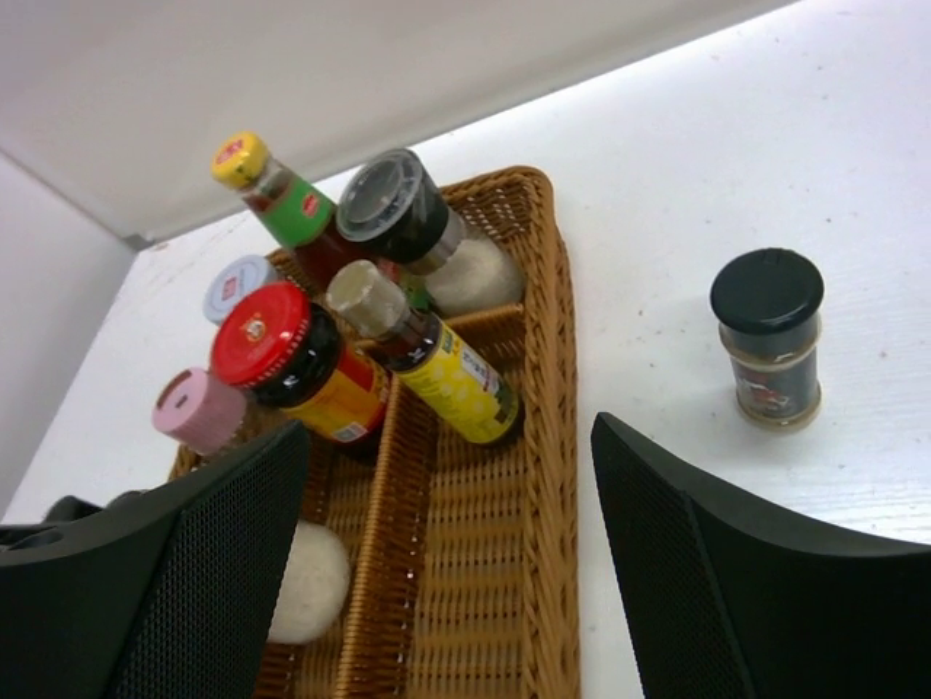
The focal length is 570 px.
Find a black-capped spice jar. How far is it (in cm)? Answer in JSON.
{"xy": [767, 294], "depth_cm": 22.6}
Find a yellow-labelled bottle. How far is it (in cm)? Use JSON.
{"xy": [454, 379], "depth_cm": 30.1}
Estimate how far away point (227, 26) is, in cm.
54.5
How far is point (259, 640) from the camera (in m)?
0.113
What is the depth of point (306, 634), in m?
0.309
